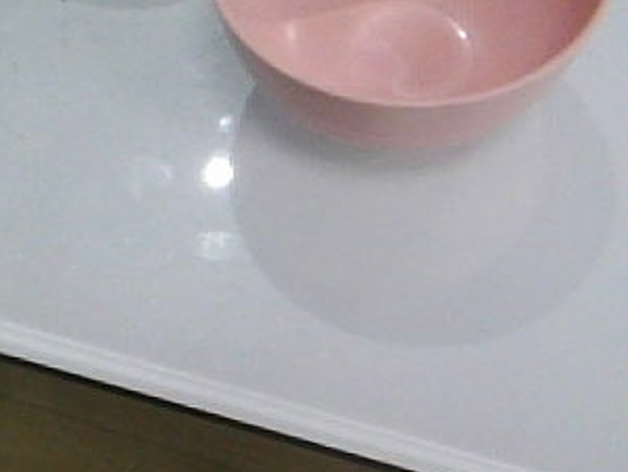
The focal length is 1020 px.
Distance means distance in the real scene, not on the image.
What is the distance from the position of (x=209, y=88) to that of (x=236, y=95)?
11 millimetres

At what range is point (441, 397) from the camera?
12.79 inches

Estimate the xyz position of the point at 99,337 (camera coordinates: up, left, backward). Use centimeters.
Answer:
(-3.3, 7.1, -33.5)

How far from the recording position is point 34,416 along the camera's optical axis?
1.13m

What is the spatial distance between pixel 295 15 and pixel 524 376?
16.2cm

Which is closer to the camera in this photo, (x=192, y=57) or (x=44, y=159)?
(x=44, y=159)

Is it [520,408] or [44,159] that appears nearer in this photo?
[520,408]

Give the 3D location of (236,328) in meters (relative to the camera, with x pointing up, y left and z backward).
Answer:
(-0.031, 0.026, -0.338)

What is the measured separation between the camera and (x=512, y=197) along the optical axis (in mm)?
366

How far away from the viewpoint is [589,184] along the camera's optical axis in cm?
36.9

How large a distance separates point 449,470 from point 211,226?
0.12 metres

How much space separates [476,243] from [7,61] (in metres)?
0.19

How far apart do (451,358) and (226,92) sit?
0.14 meters

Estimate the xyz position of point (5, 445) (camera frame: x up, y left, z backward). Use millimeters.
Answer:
(-231, 340, -1112)

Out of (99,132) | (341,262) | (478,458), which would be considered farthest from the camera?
(99,132)

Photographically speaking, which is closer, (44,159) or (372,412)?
(372,412)

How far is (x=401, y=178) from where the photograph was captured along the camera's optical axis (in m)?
0.37

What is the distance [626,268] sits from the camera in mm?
350

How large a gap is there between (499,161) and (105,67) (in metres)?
0.15

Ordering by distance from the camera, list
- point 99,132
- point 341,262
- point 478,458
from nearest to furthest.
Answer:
point 478,458
point 341,262
point 99,132

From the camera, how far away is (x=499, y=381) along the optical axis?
328 millimetres

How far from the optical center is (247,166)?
0.37 m

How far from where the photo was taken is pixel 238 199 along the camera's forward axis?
1.200 feet
